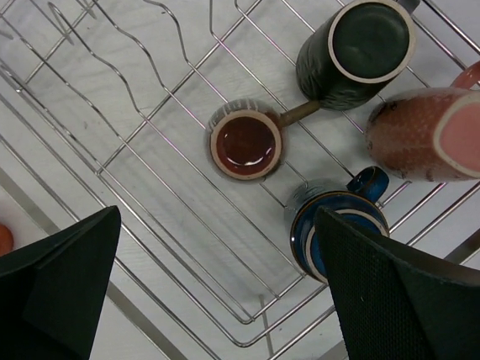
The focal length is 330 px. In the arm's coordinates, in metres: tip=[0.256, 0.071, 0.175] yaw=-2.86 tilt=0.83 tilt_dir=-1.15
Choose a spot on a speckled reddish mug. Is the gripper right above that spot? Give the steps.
Speckled reddish mug: at (421, 133)
Where the gripper would land: (243, 172)
Offset right in the picture ~ 0.110 m
Offset up in the picture ~ 0.033 m
Picture right, in the arm's axes = (cos(yaw), sin(yaw)) = (cos(-2.86), sin(-2.86)) = (-0.961, -0.278)
Picture up, in the arm's axes = (-sin(yaw), cos(yaw)) = (0.278, -0.961)
Move = offset right * picture right + offset up * picture up = 0.110 * (-0.961, -0.278) + 0.033 * (0.278, -0.961) = (-0.097, -0.062) m
Goal = tip + move = (0.256, 0.071) + (-0.097, -0.062) = (0.159, 0.009) m
Length of the move = sqrt((-0.097)**2 + (-0.062)**2) = 0.115 m
Lined up (within 0.02 m)? 0.115 >= 0.02, so no
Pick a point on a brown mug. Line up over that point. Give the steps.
Brown mug: at (246, 144)
Where the gripper would land: (243, 172)
Offset right in the picture ~ 0.012 m
Offset up in the picture ~ 0.026 m
Picture right, in the arm's axes = (cos(yaw), sin(yaw)) = (cos(-2.86), sin(-2.86)) = (-0.961, -0.278)
Picture up, in the arm's axes = (-sin(yaw), cos(yaw)) = (0.278, -0.961)
Move = offset right * picture right + offset up * picture up = 0.012 * (-0.961, -0.278) + 0.026 * (0.278, -0.961) = (-0.004, -0.028) m
Goal = tip + move = (0.256, 0.071) + (-0.004, -0.028) = (0.252, 0.043) m
Length of the move = sqrt((-0.004)**2 + (-0.028)**2) = 0.028 m
Lined up before moving (within 0.02 m)? 0.028 >= 0.02, so no
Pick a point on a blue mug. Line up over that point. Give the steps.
Blue mug: at (305, 218)
Where the gripper would land: (243, 172)
Offset right in the picture ~ 0.048 m
Offset up in the picture ~ -0.021 m
Picture right, in the arm's axes = (cos(yaw), sin(yaw)) = (cos(-2.86), sin(-2.86)) = (-0.961, -0.278)
Picture up, in the arm's axes = (-sin(yaw), cos(yaw)) = (0.278, -0.961)
Move = offset right * picture right + offset up * picture up = 0.048 * (-0.961, -0.278) + (-0.021) * (0.278, -0.961) = (-0.052, 0.007) m
Goal = tip + move = (0.256, 0.071) + (-0.052, 0.007) = (0.204, 0.078) m
Length of the move = sqrt((-0.052)**2 + 0.007**2) = 0.052 m
Lined up before moving (within 0.02 m)? 0.052 >= 0.02, so no
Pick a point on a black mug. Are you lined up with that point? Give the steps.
Black mug: at (354, 52)
Where the gripper would land: (243, 172)
Offset right in the picture ~ 0.072 m
Offset up in the picture ~ 0.079 m
Picture right, in the arm's axes = (cos(yaw), sin(yaw)) = (cos(-2.86), sin(-2.86)) = (-0.961, -0.278)
Picture up, in the arm's axes = (-sin(yaw), cos(yaw)) = (0.278, -0.961)
Move = offset right * picture right + offset up * picture up = 0.072 * (-0.961, -0.278) + 0.079 * (0.278, -0.961) = (-0.047, -0.096) m
Goal = tip + move = (0.256, 0.071) + (-0.047, -0.096) = (0.209, -0.025) m
Length of the move = sqrt((-0.047)**2 + (-0.096)**2) = 0.107 m
Lined up (within 0.02 m)? 0.107 >= 0.02, so no
